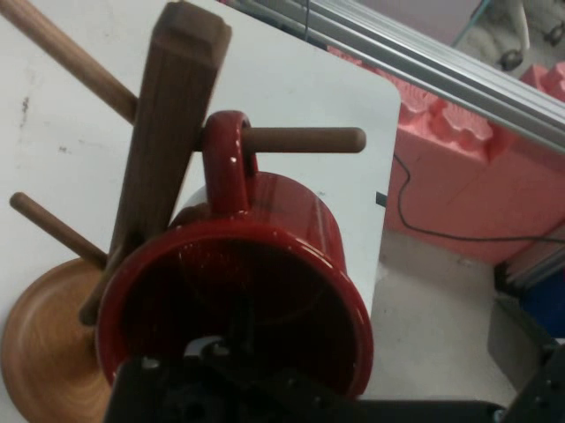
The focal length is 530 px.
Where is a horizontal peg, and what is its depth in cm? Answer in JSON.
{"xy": [308, 140], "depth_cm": 18.9}
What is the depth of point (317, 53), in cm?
69.3
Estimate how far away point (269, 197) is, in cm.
20.8
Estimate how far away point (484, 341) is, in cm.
122.2
